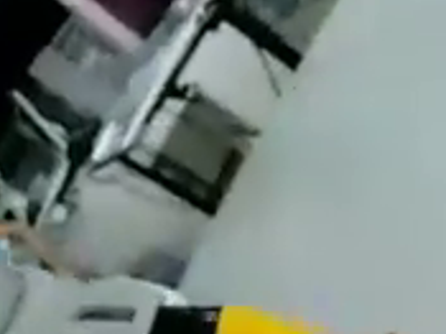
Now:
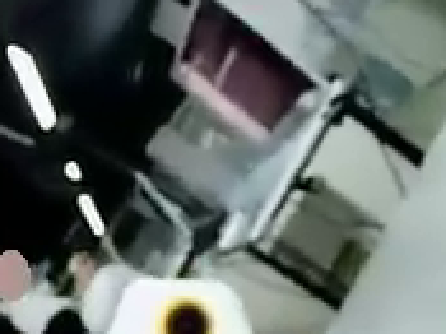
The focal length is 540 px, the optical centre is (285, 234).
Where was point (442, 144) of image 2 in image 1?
[320, 41]
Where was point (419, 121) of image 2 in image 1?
[301, 27]
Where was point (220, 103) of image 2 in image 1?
[94, 13]
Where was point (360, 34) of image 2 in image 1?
out of view
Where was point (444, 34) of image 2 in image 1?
out of view
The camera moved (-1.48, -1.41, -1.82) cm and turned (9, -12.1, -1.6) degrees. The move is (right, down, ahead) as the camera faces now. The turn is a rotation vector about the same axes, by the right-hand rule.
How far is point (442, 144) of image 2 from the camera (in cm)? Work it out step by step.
In image 1: (320, 41)
Lens distortion: too large to triangulate
Depth ≈ 63.3 cm
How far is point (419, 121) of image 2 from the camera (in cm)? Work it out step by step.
In image 1: (301, 27)
Lens distortion: too large to triangulate
Depth ≈ 331.4 cm
